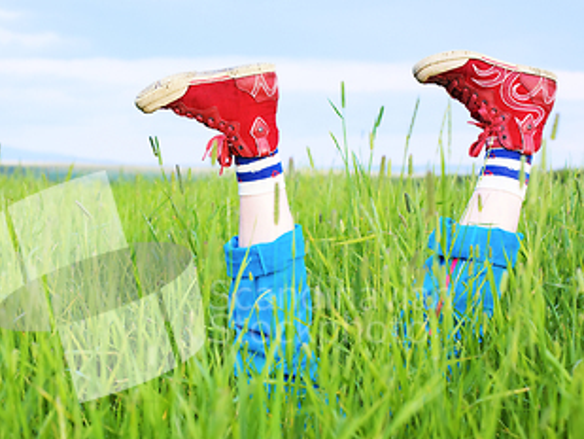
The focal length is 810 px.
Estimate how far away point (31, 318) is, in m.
1.09
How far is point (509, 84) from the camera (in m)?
1.48
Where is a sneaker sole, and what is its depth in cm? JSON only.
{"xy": [460, 59], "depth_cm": 145.6}
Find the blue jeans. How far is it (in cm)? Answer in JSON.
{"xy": [290, 294], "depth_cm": 124.2}
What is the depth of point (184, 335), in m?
1.15
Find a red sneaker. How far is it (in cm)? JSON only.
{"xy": [496, 97], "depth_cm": 147.8}
